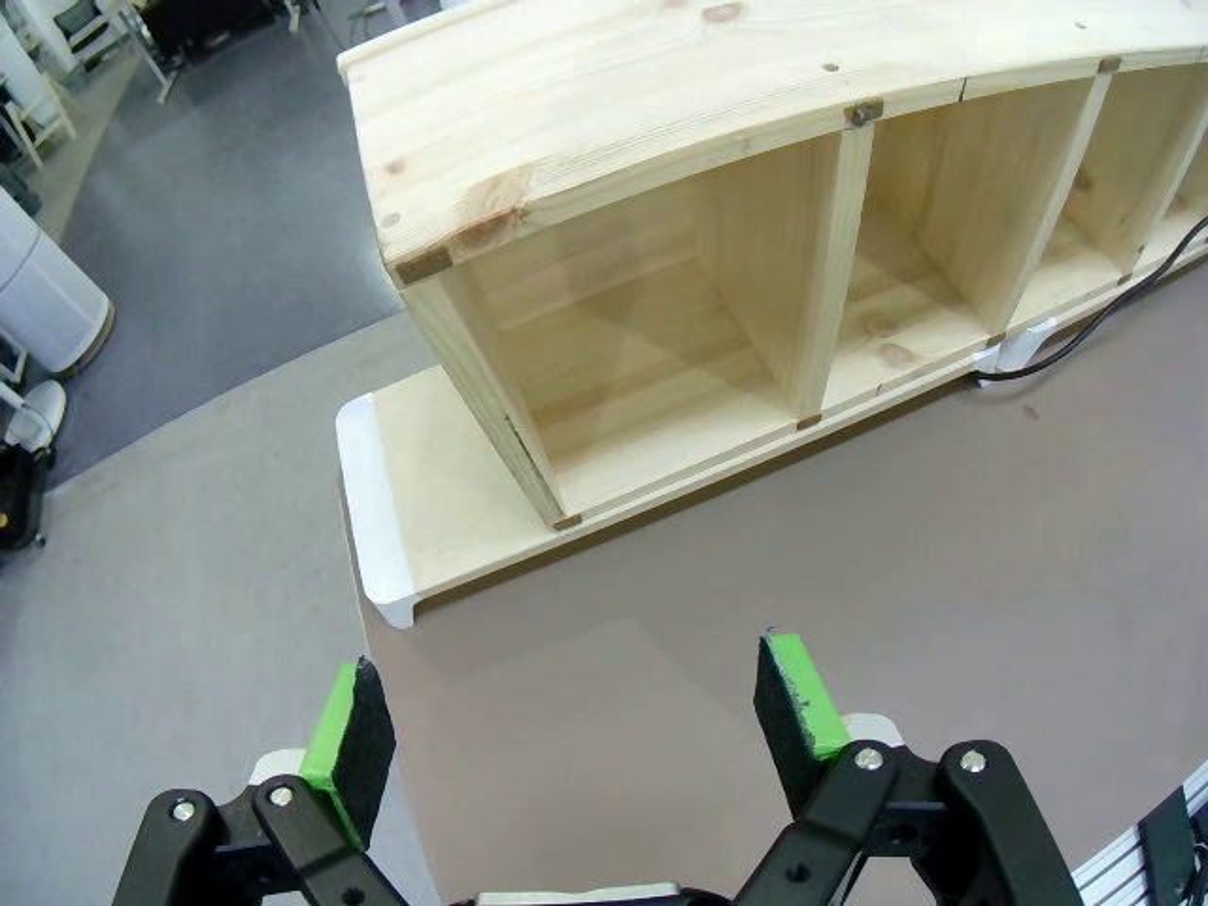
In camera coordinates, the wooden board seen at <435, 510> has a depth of 0.53 m.
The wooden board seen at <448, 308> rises 0.30 m from the tabletop.
